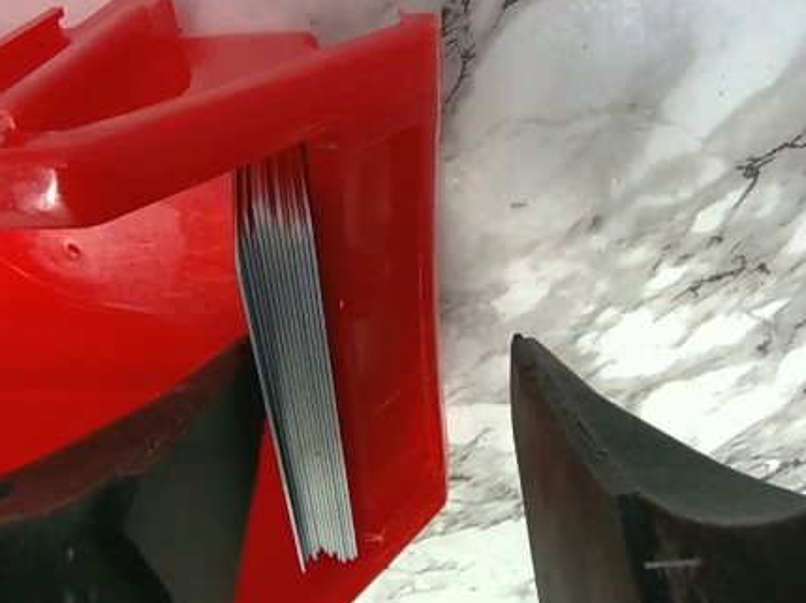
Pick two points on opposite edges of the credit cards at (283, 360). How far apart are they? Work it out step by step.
Actual span ≈ 1.3 cm
Edge pixels: (256, 364), (329, 355)
Span in pixels = √((329 − 256)² + (364 − 355)²) = 74 px
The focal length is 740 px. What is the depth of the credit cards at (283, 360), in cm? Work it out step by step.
Distance from the camera = focal length × actual span / span in pixels = 740 × 1.3 / 74 = 13.0 cm
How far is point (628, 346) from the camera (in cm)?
19.4
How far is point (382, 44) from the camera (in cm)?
11.3
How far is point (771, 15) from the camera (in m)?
0.146
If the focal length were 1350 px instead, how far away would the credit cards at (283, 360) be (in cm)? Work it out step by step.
Distance from the camera = focal length × actual span / span in pixels = 1350 × 1.3 / 74 = 23.7 cm
